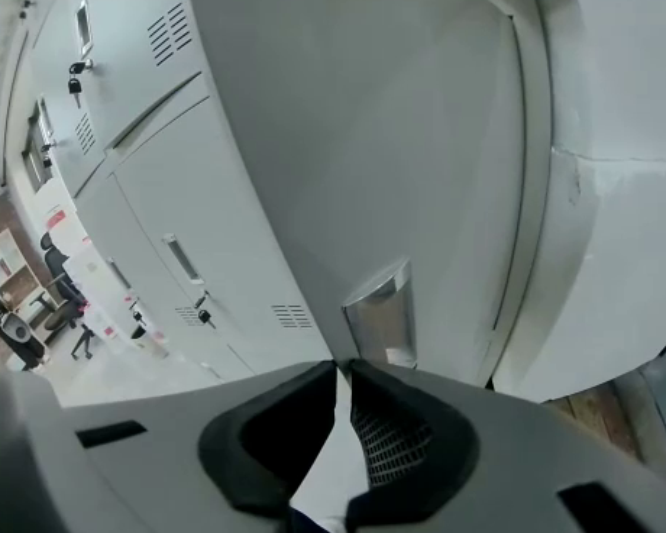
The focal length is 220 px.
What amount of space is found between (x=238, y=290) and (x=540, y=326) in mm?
477

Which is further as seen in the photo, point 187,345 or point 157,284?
point 187,345

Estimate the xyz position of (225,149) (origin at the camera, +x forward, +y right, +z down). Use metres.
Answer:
(0.228, -0.131, -0.137)

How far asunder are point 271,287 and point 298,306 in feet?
0.182

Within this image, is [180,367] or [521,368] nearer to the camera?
[521,368]

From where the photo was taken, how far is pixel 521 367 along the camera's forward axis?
27.8cm

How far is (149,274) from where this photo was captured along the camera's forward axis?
1.359ft

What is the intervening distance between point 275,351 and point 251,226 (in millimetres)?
311

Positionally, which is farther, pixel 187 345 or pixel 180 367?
pixel 180 367

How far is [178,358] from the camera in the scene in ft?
3.876

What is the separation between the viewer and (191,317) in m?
0.479

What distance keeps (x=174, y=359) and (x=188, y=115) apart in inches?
59.41

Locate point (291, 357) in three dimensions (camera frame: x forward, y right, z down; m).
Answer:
(0.478, -0.094, 0.206)

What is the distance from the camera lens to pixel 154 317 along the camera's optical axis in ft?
1.767

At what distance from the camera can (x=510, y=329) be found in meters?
0.307

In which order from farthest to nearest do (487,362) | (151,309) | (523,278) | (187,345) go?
(187,345) > (151,309) > (487,362) > (523,278)

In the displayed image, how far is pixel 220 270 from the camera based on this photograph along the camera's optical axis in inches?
13.86

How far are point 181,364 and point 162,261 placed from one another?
1148 mm

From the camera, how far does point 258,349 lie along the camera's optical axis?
49.2 centimetres

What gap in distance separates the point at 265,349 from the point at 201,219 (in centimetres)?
32.3

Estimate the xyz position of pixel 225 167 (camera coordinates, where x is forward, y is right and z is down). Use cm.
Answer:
(24.1, -13.5, -12.1)

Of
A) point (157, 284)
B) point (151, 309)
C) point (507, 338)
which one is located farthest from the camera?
point (151, 309)

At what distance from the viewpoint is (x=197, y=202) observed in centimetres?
27.9
